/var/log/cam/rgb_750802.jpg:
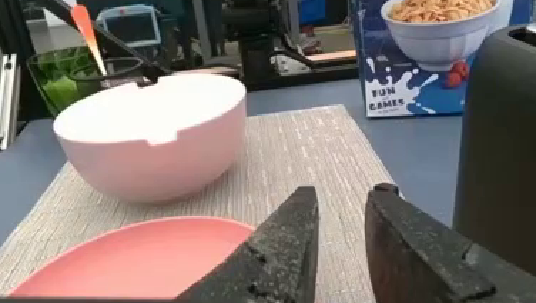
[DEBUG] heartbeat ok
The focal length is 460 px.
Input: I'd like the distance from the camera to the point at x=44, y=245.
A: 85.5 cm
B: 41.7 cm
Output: B
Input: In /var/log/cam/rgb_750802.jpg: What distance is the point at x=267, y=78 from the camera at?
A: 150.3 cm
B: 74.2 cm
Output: B
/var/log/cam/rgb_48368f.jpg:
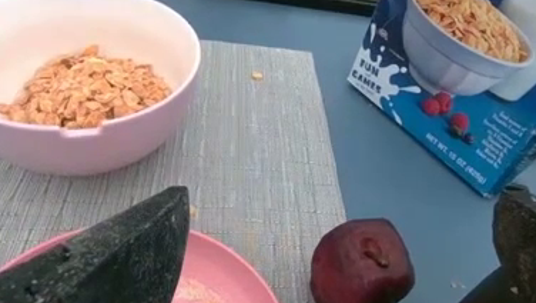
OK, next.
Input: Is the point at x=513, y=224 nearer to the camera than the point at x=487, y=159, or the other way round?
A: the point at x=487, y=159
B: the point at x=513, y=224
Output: B
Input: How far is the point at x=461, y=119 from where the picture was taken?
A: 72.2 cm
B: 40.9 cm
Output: B
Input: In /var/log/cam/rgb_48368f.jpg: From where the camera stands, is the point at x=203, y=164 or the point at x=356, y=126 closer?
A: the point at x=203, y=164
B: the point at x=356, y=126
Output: A
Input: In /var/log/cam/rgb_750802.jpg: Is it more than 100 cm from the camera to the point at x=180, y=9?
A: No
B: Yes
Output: B
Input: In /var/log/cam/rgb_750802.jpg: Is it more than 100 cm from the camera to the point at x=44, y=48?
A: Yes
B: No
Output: B
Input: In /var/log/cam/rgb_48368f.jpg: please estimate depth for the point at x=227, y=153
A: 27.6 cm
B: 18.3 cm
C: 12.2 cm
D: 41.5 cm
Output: D
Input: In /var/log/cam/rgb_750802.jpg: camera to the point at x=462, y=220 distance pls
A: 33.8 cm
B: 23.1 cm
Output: B
